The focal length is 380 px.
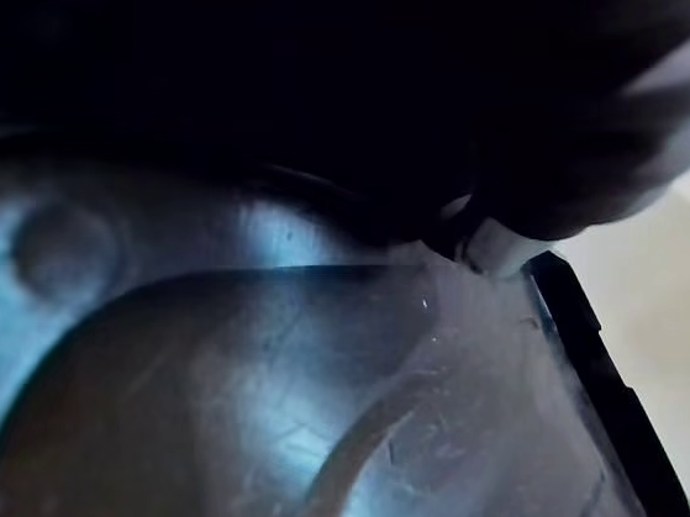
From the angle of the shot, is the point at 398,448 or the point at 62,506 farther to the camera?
the point at 398,448

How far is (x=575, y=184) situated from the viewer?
3.56 inches

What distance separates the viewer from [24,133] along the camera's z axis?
4.36 inches

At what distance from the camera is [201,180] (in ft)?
0.41

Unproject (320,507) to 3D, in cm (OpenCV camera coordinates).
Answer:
(-0.8, 7.7, 11.8)

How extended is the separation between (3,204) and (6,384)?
1.97 inches

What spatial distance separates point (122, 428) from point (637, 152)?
0.15 meters

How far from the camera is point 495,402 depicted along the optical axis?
14.2 centimetres

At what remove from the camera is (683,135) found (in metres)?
0.08

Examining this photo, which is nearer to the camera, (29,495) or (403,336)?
(29,495)

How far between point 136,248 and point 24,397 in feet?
0.16

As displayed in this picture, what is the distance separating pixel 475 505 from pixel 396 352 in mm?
54

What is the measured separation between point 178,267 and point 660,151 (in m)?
0.13

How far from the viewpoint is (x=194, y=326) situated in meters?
0.12

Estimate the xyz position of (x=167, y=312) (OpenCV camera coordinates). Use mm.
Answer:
(-56, 17, 123)

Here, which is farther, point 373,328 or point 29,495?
point 373,328

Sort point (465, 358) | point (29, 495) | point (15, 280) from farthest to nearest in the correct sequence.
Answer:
point (465, 358) → point (15, 280) → point (29, 495)

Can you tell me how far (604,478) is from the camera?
14.3cm

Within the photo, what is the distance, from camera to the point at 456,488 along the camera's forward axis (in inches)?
4.78

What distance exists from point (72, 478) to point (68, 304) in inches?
1.90

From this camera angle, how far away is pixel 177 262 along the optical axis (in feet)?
0.41

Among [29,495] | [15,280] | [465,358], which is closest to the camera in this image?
[29,495]

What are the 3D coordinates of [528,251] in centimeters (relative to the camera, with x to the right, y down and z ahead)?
(5.9, -0.2, 12.1)
